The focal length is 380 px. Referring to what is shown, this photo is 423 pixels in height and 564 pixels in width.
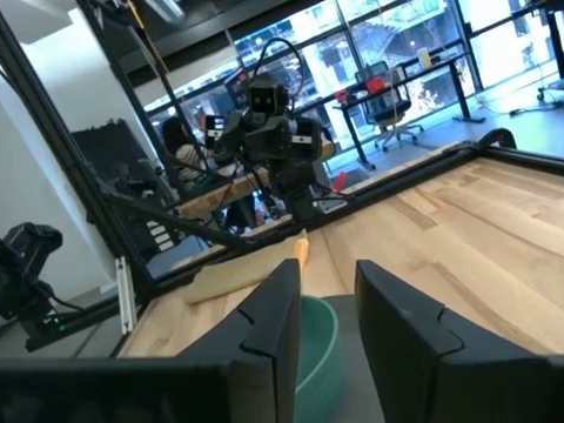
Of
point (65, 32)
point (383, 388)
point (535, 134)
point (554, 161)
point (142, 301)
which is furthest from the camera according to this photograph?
point (65, 32)

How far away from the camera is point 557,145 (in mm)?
2896

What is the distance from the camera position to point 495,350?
2.33 inches

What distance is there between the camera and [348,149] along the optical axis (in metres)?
4.483

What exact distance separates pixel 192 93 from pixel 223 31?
2.524 ft

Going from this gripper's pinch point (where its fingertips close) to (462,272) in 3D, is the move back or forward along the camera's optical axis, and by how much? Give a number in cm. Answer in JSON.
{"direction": "forward", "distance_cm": 31.9}

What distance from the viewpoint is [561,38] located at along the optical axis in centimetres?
385.6

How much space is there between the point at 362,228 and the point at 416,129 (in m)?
4.158

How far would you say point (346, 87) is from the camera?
4.357 meters

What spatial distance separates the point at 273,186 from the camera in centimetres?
74.9

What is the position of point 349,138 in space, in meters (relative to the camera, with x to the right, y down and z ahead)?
(0.795, -0.859, 4.456)

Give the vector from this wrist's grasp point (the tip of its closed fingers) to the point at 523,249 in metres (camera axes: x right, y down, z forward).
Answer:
(0.255, 0.024, 0.305)

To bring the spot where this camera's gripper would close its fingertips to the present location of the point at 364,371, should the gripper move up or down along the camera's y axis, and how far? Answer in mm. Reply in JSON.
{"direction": "down", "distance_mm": 129}

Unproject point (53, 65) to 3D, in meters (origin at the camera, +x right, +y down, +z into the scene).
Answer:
(-2.330, -1.495, 4.003)

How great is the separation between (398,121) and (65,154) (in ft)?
13.671

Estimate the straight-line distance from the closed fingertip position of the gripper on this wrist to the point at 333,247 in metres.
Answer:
0.545

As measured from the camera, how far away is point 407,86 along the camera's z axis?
4.348 m

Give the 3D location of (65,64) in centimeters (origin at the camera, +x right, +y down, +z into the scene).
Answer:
(-221.0, -150.7, 399.9)

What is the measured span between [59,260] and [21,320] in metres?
3.549

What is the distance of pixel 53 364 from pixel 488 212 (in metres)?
0.586

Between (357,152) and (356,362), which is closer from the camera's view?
(356,362)

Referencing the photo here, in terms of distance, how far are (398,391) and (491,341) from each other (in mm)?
23

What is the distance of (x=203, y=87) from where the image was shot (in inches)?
173.07

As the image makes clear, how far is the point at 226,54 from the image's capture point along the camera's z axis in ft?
14.193

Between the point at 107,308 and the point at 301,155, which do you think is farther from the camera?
the point at 107,308

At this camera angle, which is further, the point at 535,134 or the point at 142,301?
the point at 535,134

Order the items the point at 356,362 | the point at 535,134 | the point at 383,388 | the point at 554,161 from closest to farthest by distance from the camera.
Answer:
the point at 383,388, the point at 356,362, the point at 554,161, the point at 535,134
